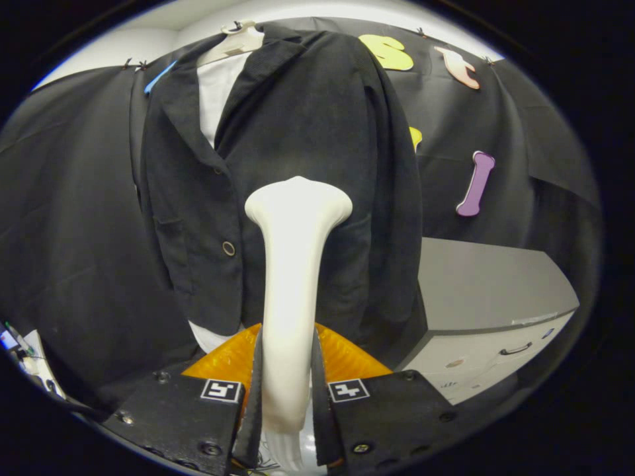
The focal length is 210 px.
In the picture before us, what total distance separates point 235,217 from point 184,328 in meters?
1.298

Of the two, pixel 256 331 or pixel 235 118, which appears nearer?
pixel 256 331

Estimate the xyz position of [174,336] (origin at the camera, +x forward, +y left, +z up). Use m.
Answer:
(0.973, 0.877, -0.719)

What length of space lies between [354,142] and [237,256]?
22.3cm

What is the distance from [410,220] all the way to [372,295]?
0.141 m

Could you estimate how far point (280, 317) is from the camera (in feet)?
0.377

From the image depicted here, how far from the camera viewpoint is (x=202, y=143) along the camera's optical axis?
0.746 ft

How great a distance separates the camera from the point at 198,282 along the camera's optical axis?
30.2 cm

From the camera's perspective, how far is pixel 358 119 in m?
0.205

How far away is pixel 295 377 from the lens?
95mm

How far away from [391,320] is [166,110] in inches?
19.97

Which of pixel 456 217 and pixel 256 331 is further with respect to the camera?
pixel 456 217

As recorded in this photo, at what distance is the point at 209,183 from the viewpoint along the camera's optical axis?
24.6 centimetres

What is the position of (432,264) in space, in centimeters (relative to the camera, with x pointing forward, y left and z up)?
(34.5, -21.3, -5.4)

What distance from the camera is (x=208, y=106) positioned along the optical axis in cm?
21.9

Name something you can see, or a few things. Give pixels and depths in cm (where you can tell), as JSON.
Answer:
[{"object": "grey drawer cabinet", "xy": [489, 310]}, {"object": "pale hanger", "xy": [234, 41]}, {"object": "dark jacket", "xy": [284, 131], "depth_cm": 21.7}, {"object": "white shirt", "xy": [218, 93], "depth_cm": 20.8}, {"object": "garment steamer", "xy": [294, 277], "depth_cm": 12.7}]

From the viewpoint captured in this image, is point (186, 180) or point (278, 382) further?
point (186, 180)

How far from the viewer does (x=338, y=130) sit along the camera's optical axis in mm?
211
